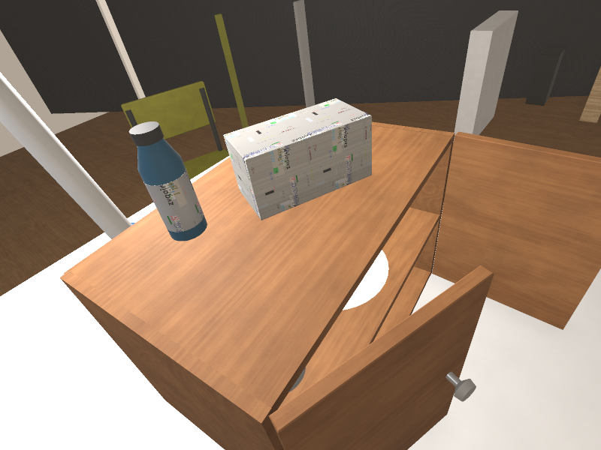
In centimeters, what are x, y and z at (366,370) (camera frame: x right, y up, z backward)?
(5.2, -11.5, -27.2)

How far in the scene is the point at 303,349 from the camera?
0.942 ft

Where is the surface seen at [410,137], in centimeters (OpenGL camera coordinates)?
(17.3, 13.8, -54.3)

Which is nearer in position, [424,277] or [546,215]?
[546,215]

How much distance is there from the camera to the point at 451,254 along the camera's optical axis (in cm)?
66.9

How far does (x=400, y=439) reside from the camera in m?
0.442

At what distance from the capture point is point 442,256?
0.686 meters

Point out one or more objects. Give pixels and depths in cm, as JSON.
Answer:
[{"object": "bottle", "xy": [167, 183], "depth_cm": 36.8}, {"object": "box", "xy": [300, 155], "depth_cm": 40.4}]

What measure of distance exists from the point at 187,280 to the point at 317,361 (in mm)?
197

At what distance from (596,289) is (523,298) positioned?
0.551ft

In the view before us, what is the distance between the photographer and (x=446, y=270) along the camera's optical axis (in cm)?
69.9

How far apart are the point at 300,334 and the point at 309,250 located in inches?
4.12

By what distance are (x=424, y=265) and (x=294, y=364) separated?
1.694ft

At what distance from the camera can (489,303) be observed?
0.662 m

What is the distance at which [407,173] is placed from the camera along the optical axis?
467 mm

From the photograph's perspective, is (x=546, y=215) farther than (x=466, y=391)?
Yes

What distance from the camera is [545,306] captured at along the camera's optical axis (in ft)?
1.954

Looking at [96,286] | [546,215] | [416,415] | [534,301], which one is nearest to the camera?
[96,286]
